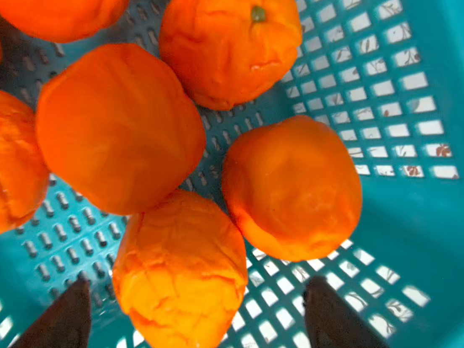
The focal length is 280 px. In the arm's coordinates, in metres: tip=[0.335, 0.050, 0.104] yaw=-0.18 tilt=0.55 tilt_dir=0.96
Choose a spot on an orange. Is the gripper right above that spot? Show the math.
Orange: at (179, 274)
Where the gripper would land: (189, 265)
Offset right in the picture ≈ -0.004 m
Offset up in the picture ≈ -0.004 m
Picture right, in the arm's axes = (cos(yaw), sin(yaw)) = (cos(-0.18), sin(-0.18)) = (0.984, -0.179)
Picture up, in the arm's axes = (-sin(yaw), cos(yaw)) = (0.179, 0.984)
Move = offset right · picture right + offset up · picture up = -0.004 · (0.984, -0.179) + (-0.004) · (0.179, 0.984) = (-0.005, -0.003) m
Target = tip + move = (0.335, 0.050) + (-0.005, -0.003) = (0.330, 0.047) m
Distance to move = √((-0.005)² + (-0.003)²) = 0.006 m
Lined up (within 0.02 m)? 0.006 < 0.02, so yes
